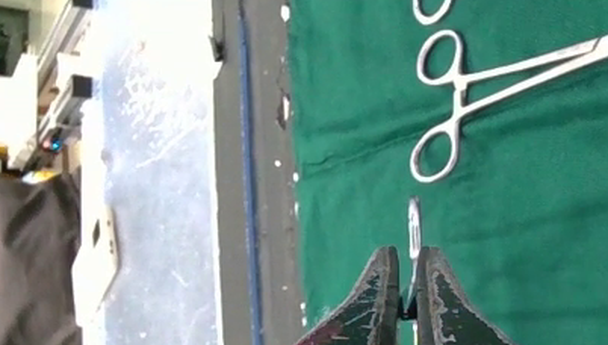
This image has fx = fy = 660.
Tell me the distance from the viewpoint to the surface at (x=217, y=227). It's roughly 49.8 centimetres from the lens.
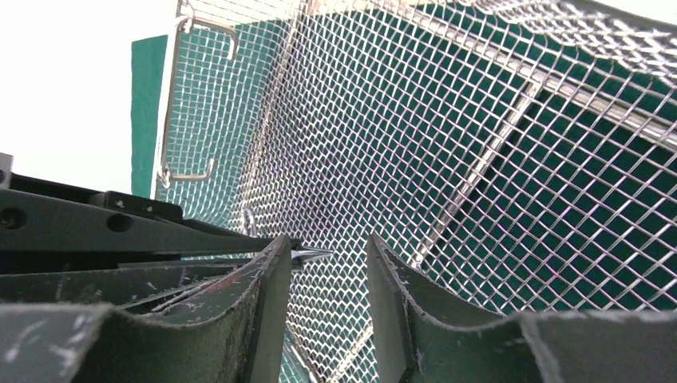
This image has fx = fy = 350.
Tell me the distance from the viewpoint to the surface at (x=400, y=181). It's roughly 16.1 centimetres from the lens.
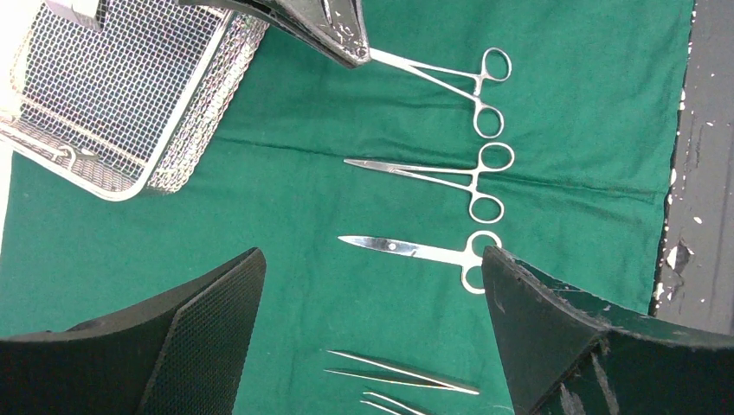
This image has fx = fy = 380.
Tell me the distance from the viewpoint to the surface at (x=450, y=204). It's roughly 31.7 centimetres from the lens.
